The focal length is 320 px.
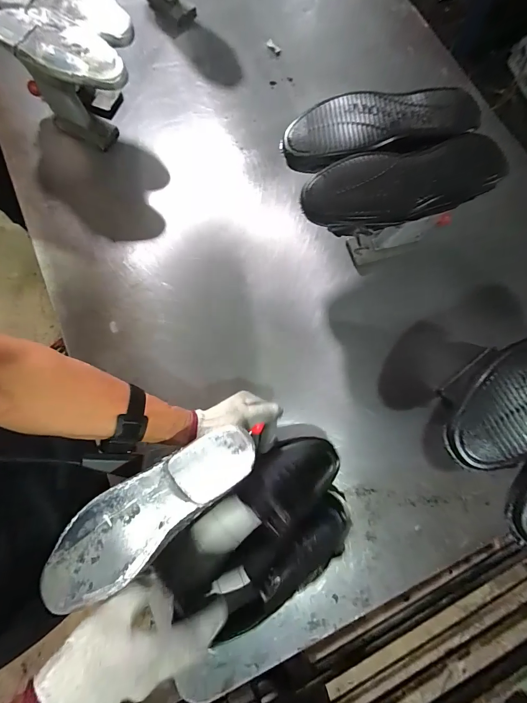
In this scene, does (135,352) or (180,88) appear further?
(180,88)

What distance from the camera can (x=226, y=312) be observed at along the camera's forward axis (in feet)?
1.95

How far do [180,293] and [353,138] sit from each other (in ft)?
1.23

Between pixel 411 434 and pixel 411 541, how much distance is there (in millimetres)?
163

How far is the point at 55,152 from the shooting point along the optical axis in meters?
0.69

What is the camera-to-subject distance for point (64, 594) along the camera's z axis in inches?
12.94

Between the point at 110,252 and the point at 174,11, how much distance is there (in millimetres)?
625

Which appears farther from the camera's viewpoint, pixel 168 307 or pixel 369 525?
pixel 168 307

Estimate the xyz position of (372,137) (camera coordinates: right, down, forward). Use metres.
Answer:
(0.154, -0.304, 0.458)

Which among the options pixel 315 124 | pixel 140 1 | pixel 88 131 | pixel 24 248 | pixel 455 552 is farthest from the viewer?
pixel 24 248

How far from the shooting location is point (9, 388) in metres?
0.31

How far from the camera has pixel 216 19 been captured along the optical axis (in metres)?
0.73

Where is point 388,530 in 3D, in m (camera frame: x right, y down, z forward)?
(0.197, 0.281, 0.506)

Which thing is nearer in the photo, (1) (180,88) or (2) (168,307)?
(2) (168,307)

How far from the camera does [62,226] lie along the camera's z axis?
63.7 cm

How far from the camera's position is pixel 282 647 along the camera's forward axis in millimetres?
467

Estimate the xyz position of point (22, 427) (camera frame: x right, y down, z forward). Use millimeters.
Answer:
(-253, 79, 339)

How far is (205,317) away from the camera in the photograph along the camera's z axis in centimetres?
59.4

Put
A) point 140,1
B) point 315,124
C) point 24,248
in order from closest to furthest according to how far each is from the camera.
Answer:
point 315,124
point 140,1
point 24,248

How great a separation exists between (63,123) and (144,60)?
23.3 centimetres

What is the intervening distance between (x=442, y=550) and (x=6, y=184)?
1470mm

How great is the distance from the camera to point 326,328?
1.915 feet

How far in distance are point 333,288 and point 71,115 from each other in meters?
0.64
